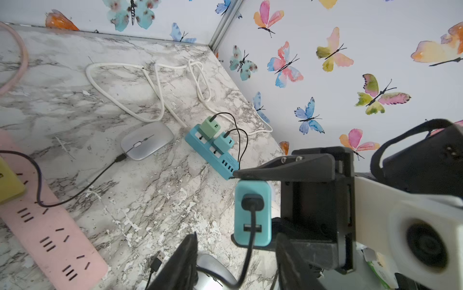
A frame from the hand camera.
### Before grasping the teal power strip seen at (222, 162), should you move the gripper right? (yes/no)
no

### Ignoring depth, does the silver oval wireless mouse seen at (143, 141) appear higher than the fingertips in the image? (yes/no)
yes

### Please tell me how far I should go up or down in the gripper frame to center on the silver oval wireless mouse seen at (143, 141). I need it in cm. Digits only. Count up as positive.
-5.0

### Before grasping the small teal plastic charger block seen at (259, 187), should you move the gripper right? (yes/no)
yes

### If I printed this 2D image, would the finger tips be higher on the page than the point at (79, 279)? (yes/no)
yes

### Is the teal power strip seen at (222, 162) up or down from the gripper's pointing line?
down

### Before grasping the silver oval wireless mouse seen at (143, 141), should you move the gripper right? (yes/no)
no

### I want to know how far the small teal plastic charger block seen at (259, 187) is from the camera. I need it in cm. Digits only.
11.1

